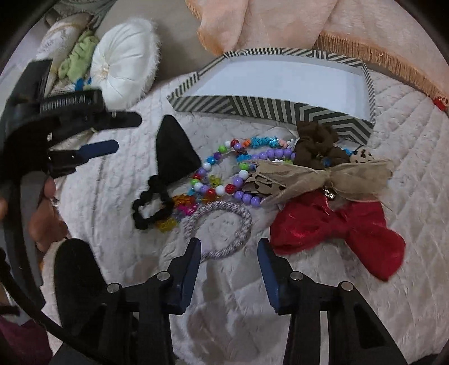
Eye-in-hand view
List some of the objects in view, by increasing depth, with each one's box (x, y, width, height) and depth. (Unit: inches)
- beige ribbon bow: [245, 159, 148, 47], 3.9 in
- red bow: [270, 190, 135, 91], 4.5 in
- striped box lid: [167, 48, 208, 97], 5.1 in
- brown scrunchie: [293, 122, 56, 48], 5.5 in
- braided hair tie: [181, 201, 71, 61], 6.7 in
- black fabric bow: [132, 115, 69, 115], 7.2 in
- black scrunchie: [132, 175, 42, 55], 7.4 in

